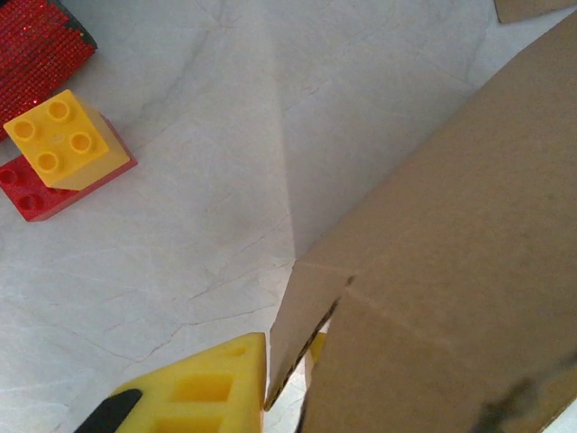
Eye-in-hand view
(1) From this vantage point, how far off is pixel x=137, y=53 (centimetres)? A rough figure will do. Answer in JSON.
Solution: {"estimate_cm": 21}
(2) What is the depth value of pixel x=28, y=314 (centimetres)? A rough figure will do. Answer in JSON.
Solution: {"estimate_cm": 21}
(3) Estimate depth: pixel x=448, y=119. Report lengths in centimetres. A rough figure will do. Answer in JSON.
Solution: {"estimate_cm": 24}
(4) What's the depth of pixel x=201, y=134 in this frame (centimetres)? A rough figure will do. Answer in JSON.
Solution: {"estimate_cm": 22}
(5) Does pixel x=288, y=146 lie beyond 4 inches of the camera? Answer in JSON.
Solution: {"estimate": true}
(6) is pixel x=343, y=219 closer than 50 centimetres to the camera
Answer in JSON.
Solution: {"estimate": true}
